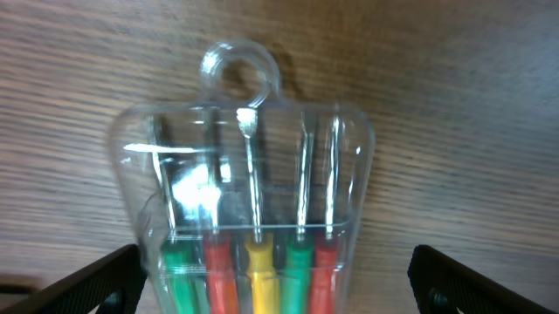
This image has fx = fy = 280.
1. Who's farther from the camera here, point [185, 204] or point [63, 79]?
Point [185, 204].
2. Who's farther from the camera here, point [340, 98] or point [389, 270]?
Point [389, 270].
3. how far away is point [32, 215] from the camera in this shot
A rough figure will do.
11 centimeters.
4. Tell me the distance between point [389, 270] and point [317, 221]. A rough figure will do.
5 centimeters.
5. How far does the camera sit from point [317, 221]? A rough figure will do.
11 centimeters.
